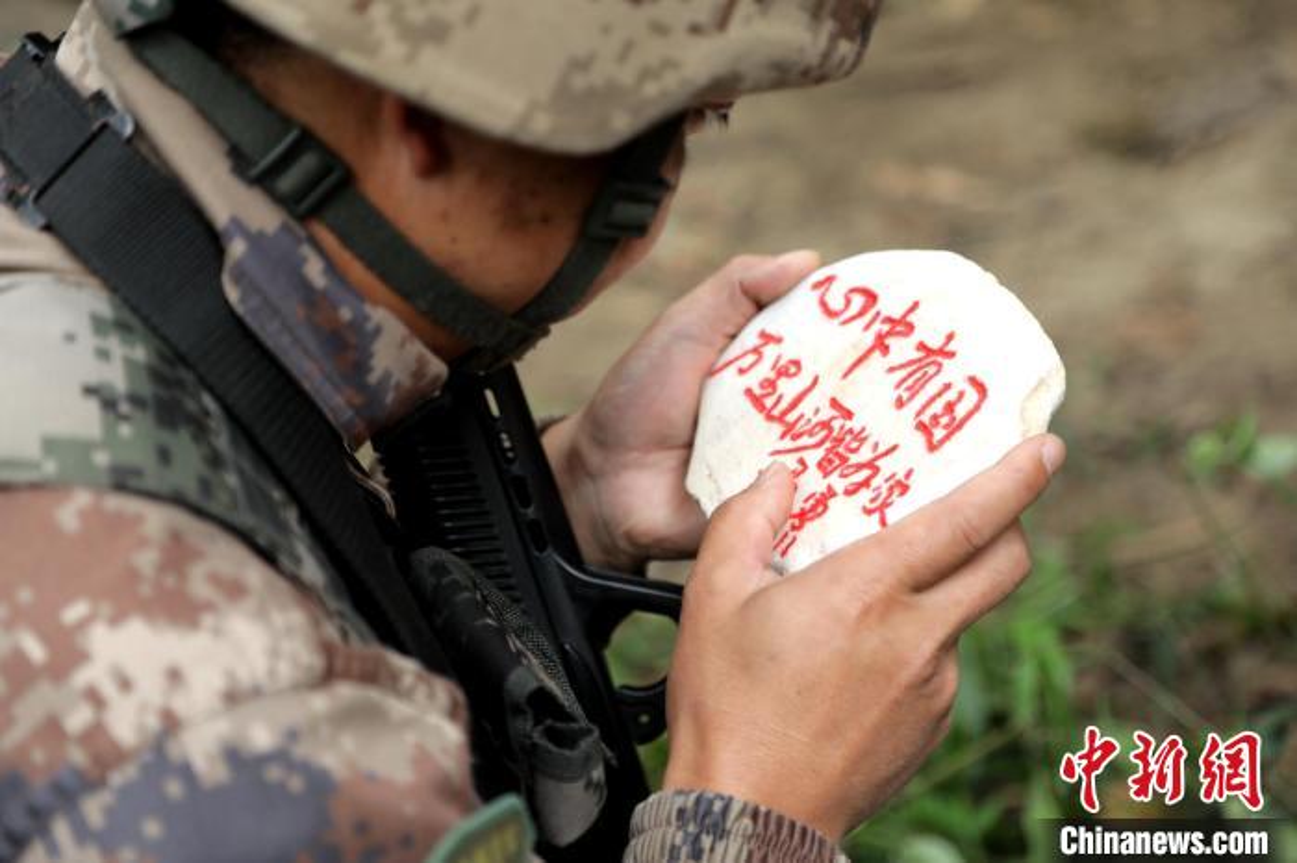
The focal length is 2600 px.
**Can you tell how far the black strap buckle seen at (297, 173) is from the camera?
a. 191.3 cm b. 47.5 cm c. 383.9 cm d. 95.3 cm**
d

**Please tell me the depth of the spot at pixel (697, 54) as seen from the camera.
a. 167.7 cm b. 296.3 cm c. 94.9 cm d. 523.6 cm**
c

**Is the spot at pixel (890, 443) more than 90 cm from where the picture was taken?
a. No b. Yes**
b

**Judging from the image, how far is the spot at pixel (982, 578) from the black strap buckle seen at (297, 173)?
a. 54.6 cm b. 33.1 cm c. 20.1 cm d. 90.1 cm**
b

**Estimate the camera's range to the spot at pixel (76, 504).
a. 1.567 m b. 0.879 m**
b

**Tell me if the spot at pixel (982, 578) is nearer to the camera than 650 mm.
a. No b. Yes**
a

